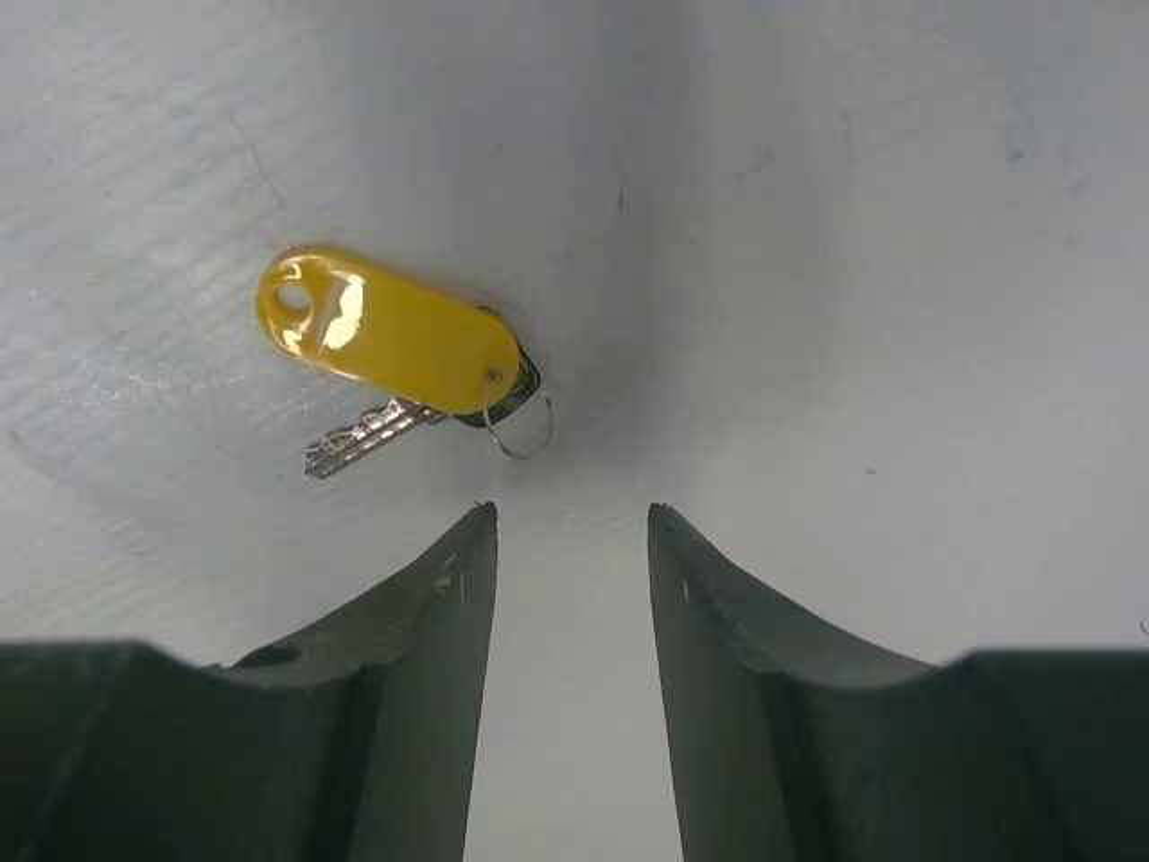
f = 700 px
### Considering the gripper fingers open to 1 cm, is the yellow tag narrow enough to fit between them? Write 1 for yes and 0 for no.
0

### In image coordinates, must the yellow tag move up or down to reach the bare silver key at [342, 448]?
Down.

